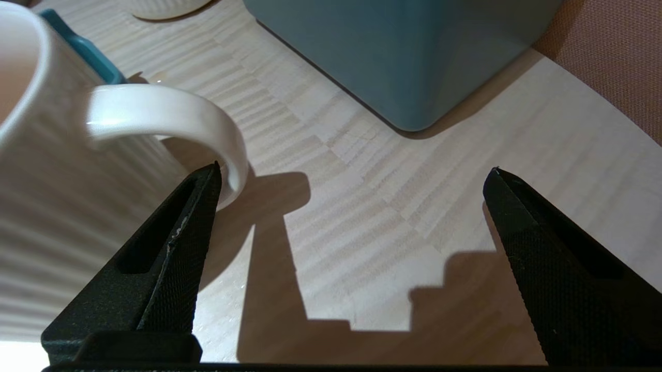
From where the picture was taken, the surface at [480, 64] is about 14.9cm away.
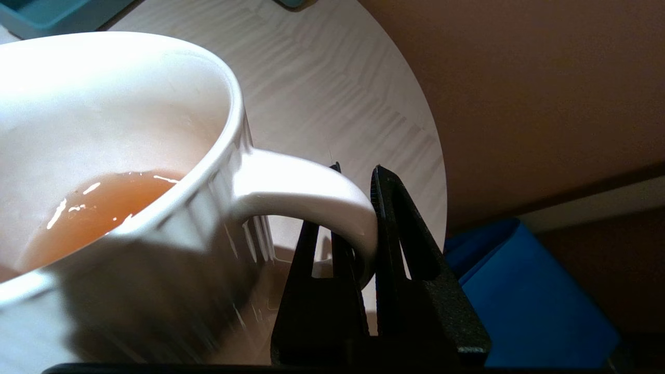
From where the picture was taken, the surface at [497, 64] is about 43.3cm away.
